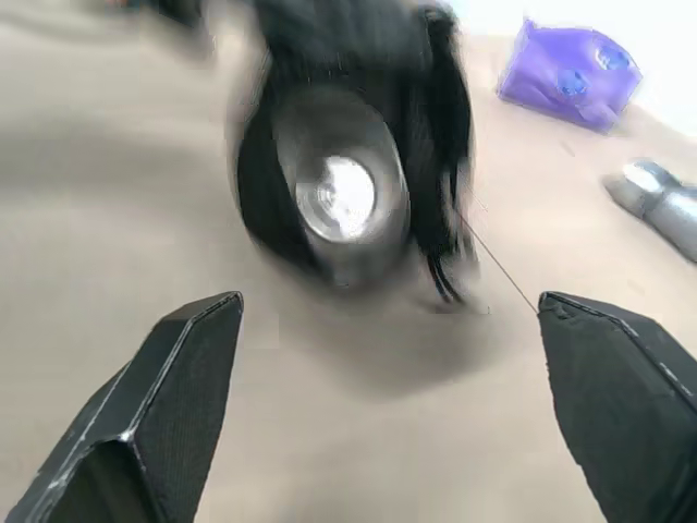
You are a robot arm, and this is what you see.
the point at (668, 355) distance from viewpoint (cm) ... 6.4
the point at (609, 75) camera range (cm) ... 41.1
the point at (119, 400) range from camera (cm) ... 6.0
